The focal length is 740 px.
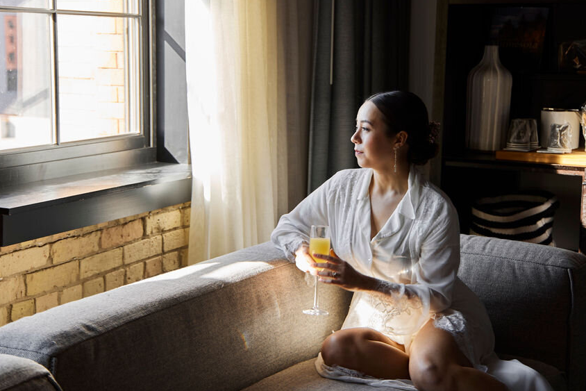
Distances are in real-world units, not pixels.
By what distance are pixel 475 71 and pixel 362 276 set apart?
159 centimetres

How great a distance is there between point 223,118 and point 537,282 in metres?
1.24

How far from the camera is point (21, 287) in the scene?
2218mm

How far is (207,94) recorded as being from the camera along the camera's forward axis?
2698 mm

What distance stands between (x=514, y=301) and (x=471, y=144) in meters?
1.26

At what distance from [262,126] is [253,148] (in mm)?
98

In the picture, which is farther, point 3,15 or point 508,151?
point 508,151

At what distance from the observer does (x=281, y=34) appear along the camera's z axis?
2988 mm

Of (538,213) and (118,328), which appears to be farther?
(538,213)

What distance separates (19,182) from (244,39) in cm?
97

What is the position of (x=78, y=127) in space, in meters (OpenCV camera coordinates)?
(-0.77, -0.25, 2.64)

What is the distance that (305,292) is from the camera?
2.12 m

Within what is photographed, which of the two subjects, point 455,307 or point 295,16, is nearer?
point 455,307

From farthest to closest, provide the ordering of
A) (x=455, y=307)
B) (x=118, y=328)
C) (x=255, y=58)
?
(x=255, y=58)
(x=455, y=307)
(x=118, y=328)

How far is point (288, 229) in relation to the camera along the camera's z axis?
7.10 ft

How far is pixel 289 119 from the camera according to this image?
312cm

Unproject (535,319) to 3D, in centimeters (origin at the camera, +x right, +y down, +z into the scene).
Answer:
(68, 35, 208)

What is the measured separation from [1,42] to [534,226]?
2.12 m

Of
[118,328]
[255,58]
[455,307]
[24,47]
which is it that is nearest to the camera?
[118,328]

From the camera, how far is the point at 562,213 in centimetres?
347

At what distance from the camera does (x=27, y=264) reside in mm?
2221

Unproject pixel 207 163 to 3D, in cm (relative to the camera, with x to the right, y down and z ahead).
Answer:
(-32, -12, 271)

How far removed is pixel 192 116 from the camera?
2711mm
